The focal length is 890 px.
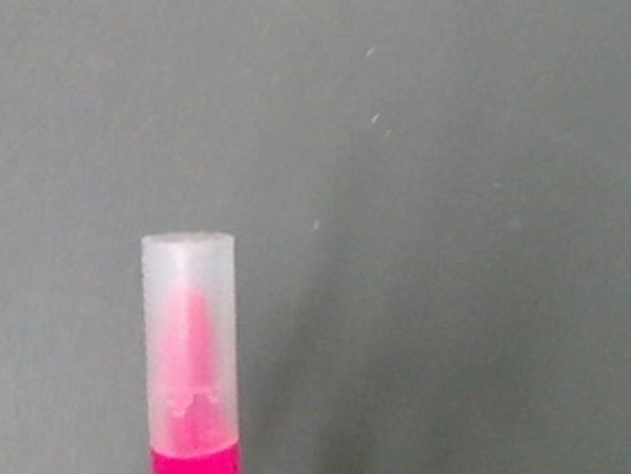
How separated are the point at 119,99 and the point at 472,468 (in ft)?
0.65

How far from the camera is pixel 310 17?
1.184ft

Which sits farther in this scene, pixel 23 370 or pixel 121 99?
pixel 121 99

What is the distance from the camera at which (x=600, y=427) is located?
36.1 cm

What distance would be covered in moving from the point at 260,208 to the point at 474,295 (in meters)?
0.09

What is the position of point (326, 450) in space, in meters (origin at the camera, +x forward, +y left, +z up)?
(0.334, -0.004, -0.081)

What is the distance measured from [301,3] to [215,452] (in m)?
0.25

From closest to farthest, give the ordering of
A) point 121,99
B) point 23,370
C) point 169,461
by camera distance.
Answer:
point 169,461, point 23,370, point 121,99

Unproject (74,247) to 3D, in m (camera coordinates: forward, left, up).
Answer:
(0.324, 0.090, -0.004)

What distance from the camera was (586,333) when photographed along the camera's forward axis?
14.43 inches

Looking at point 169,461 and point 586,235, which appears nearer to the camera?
point 169,461

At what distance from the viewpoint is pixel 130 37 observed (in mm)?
342

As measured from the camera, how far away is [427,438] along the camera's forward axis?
34.4cm

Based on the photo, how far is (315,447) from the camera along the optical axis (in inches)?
13.12

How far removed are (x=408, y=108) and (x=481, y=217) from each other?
53mm

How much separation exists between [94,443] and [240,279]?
0.266ft

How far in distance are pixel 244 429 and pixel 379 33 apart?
0.17m

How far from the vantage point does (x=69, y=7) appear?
33.8 cm

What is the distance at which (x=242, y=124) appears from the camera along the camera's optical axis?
34.7 cm

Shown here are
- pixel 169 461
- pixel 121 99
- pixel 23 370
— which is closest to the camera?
pixel 169 461

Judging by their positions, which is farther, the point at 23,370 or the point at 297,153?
the point at 297,153

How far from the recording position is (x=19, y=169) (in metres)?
0.32

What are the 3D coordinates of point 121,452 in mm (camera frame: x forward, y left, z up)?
(316, 71, -79)
